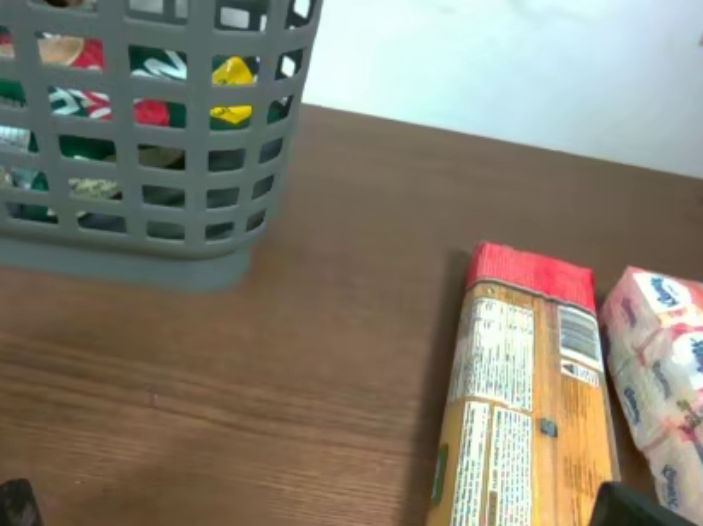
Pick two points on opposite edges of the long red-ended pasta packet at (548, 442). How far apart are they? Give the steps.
True size ≈ 8.6 cm
Edge pixels: (442, 427), (615, 453)
Apparent size = √((615 − 442)² + (453 − 427)²) = 175 px
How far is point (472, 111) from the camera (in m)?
0.580
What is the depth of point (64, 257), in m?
0.325
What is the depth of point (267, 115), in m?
0.279
